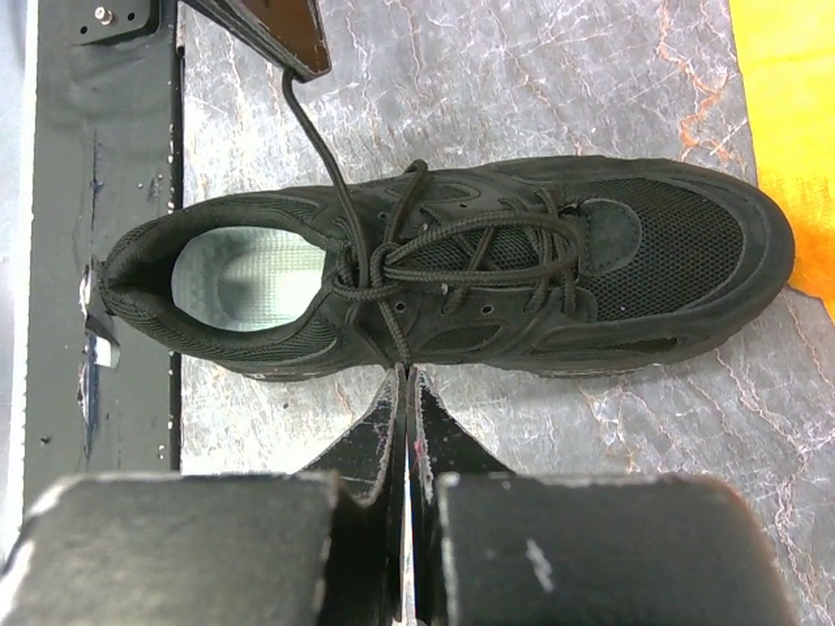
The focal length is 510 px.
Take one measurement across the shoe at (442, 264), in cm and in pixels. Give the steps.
Real span ≈ 22.5 cm
Opposite edges: (191, 206), (736, 332)
Span in pixels = √((736 - 191)² + (332 - 206)²) = 559 px
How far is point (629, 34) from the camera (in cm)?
26.5
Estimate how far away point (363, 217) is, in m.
0.178
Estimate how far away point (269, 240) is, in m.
0.246
